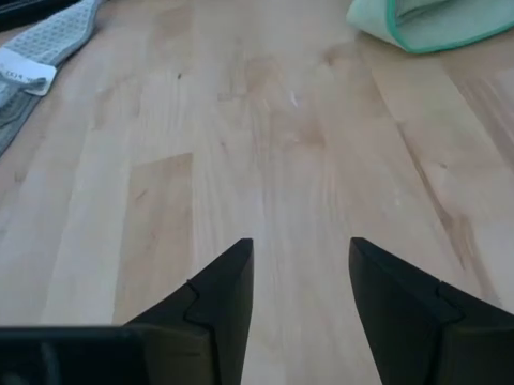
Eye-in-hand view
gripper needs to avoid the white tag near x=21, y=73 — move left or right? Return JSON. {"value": "right"}
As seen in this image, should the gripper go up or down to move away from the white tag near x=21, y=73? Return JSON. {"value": "down"}
